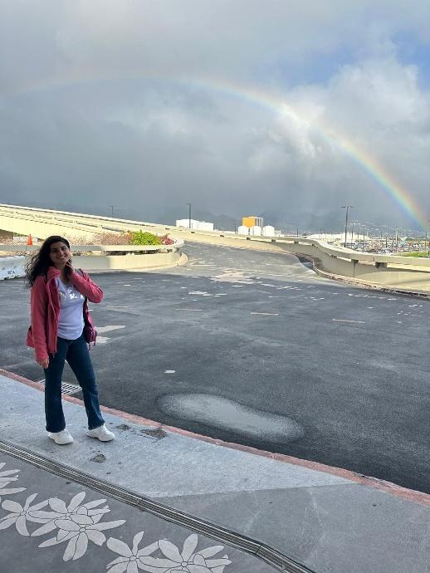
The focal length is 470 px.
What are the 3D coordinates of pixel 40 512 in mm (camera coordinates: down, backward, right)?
(1635, -3393, -1263)

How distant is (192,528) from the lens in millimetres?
3256

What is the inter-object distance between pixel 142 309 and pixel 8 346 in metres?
4.84

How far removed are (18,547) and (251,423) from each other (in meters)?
2.78

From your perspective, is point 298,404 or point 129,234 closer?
point 298,404

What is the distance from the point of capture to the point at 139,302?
14.1m

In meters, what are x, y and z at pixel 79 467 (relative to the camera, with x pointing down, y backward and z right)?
(1.56, -4.04, -1.17)

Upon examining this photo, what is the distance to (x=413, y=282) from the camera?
20.5 metres

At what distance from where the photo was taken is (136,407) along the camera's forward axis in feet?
18.4

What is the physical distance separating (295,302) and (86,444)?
38.6 feet

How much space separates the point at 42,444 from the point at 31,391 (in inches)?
62.6

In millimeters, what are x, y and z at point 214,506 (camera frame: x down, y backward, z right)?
(1652, -3531, -3)

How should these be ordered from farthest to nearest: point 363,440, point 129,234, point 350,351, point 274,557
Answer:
point 129,234, point 350,351, point 363,440, point 274,557

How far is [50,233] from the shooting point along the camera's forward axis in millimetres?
54156

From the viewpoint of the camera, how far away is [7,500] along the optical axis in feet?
11.6

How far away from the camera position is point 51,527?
3.23 meters

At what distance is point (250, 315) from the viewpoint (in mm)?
12617

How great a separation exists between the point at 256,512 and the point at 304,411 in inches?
91.8

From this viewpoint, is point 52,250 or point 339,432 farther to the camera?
point 339,432

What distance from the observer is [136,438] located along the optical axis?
4625 millimetres

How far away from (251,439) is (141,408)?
1.47 m

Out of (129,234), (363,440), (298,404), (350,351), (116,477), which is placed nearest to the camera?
(116,477)

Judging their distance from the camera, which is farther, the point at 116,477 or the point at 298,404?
the point at 298,404
